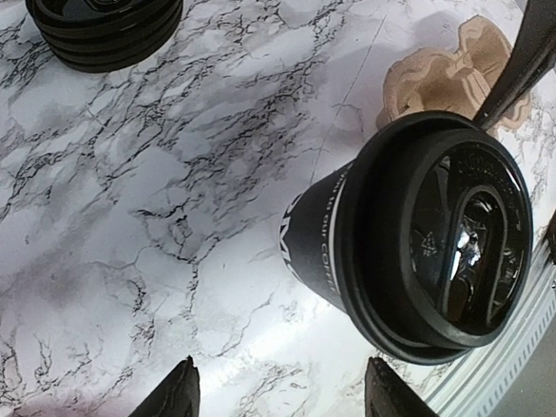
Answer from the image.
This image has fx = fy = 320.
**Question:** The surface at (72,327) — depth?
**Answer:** about 15.6 cm

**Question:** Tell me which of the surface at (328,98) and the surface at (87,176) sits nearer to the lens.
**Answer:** the surface at (87,176)

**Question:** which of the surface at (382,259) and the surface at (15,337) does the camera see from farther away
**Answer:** the surface at (15,337)

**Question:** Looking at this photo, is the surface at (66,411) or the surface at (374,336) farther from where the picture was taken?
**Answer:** the surface at (66,411)

